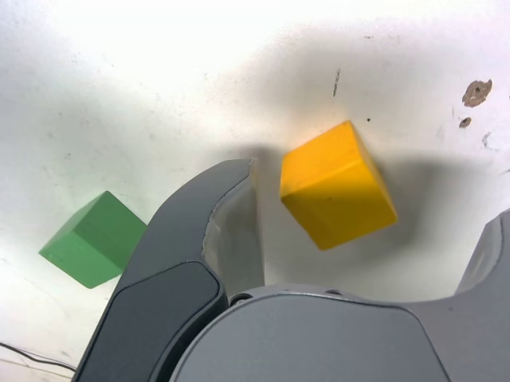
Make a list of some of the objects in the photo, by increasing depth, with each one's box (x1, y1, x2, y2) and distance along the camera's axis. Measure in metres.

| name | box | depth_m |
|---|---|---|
| yellow cube | [280, 121, 397, 250] | 0.136 |
| green cube | [39, 191, 146, 288] | 0.180 |

